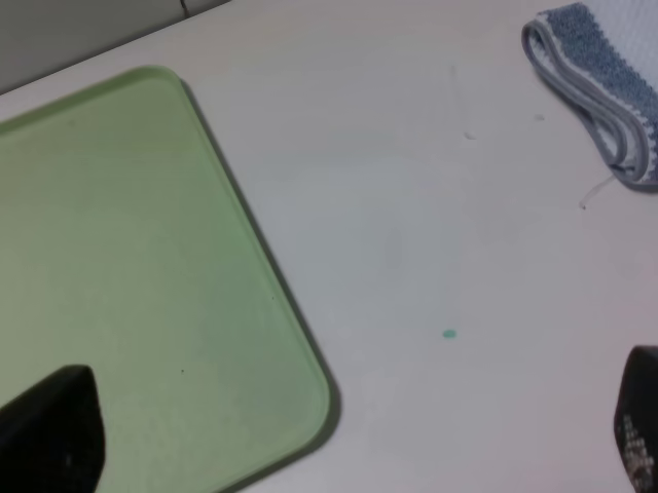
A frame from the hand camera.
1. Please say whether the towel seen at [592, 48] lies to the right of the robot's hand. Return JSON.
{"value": true}
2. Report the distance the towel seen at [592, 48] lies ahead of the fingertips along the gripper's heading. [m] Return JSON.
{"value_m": 0.401}
